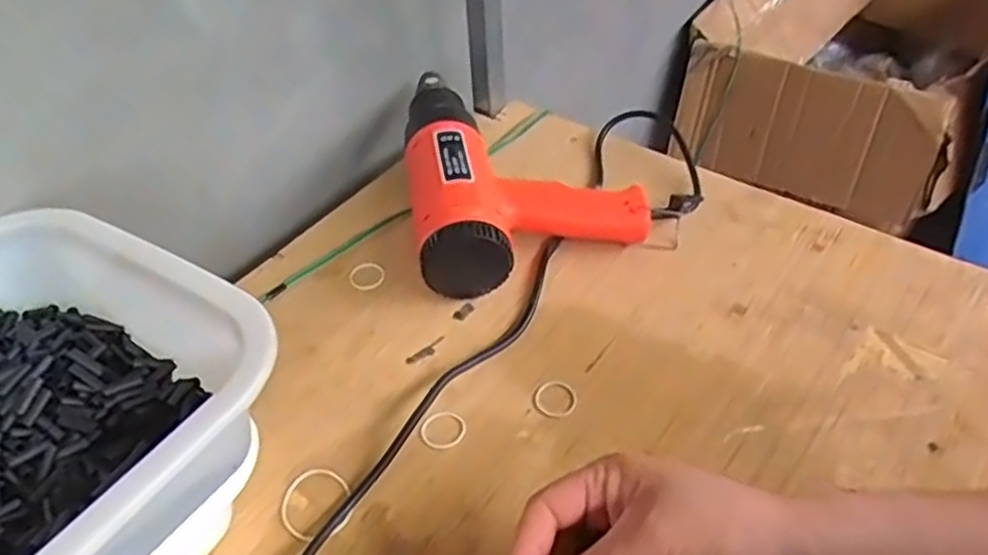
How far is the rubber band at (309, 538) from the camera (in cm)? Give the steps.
Edge pixels: (309, 469), (309, 542)
Physical size ~ 4.6 cm
Size in the image = 542 - 469 = 73 px
Focal length ~ 740 px
Depth = focal length * physical size / size in the image = 740 * 4.6 / 73 = 46.6 cm
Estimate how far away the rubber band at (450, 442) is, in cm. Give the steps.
Edge pixels: (418, 430), (467, 430)
Physical size ~ 3.2 cm
Size in the image = 467 - 418 = 49 px
Depth = focal length * physical size / size in the image = 740 * 3.2 / 49 = 48.3 cm
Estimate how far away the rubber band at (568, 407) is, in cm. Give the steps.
Edge pixels: (531, 399), (577, 399)
Physical size ~ 3.2 cm
Size in the image = 577 - 531 = 46 px
Depth = focal length * physical size / size in the image = 740 * 3.2 / 46 = 51.5 cm
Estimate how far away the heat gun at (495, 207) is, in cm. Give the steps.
Edge pixels: (408, 189), (644, 189)
Physical size ~ 20.8 cm
Size in the image = 644 - 408 = 236 px
Depth = focal length * physical size / size in the image = 740 * 20.8 / 236 = 65.2 cm
